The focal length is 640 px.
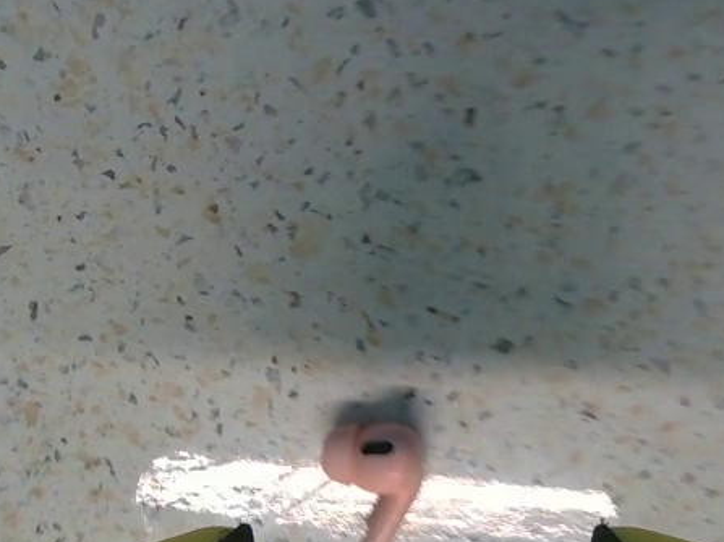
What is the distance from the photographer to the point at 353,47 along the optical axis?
0.13 meters

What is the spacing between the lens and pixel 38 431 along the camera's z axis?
0.15 meters

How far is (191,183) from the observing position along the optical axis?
0.14 m

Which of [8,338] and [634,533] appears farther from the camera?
[8,338]

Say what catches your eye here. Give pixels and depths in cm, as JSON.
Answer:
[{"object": "coral-pink earbud", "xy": [376, 463], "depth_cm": 12.7}, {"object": "bench", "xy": [570, 123], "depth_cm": 12.7}]

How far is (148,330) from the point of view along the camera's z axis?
5.62 inches

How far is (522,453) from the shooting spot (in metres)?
0.14

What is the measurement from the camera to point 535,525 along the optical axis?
5.43 inches

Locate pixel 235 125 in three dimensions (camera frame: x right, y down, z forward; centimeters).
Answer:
(-2.6, -3.0, 13.5)

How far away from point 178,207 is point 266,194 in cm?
1.9

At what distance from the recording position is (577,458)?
0.14m

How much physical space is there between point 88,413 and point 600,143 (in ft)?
0.41

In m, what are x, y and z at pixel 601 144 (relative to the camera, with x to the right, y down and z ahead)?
(0.048, -0.025, 0.127)

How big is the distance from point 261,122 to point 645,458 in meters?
0.11

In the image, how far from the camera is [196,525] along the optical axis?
0.15 meters

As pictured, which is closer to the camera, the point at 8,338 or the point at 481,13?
the point at 481,13

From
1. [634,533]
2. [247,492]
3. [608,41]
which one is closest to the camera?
[634,533]
